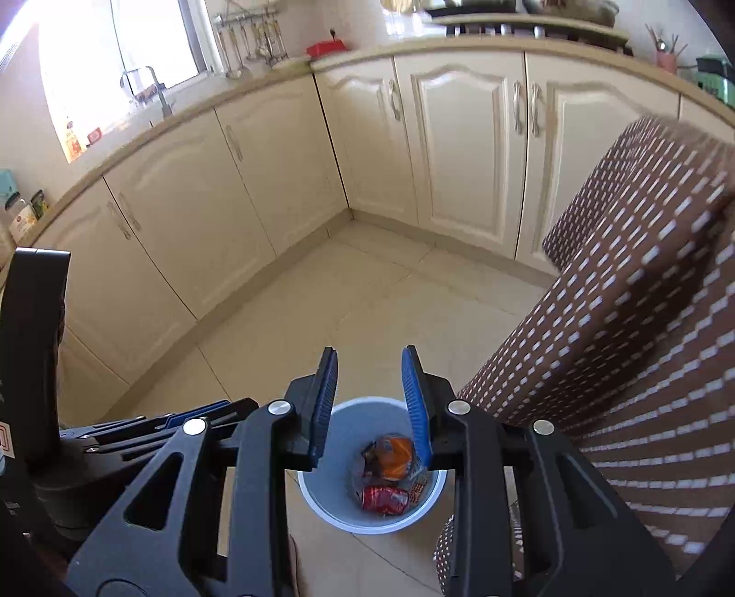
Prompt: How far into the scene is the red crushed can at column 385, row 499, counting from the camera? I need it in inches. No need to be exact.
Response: Estimated at 19 in.

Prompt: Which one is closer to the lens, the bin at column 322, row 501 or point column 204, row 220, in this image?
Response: The bin at column 322, row 501, it seems.

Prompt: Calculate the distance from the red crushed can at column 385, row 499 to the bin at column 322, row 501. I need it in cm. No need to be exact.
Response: Somewhere around 19 cm.

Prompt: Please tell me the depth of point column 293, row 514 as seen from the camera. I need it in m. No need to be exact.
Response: 0.52 m or so.

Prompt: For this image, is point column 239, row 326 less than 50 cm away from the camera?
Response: Nope.

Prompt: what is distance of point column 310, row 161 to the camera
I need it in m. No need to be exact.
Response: Point column 310, row 161 sits about 1.11 m away.

